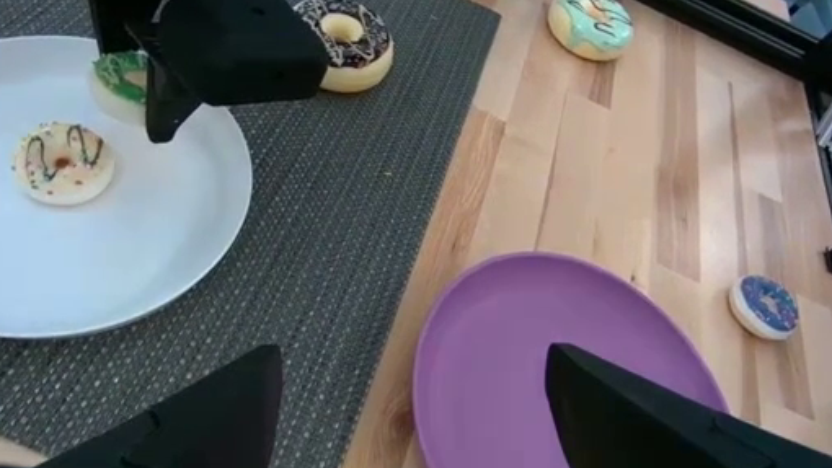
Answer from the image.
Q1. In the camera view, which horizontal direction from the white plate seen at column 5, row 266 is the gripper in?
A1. right

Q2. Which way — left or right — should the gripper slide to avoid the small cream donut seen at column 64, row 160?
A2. right

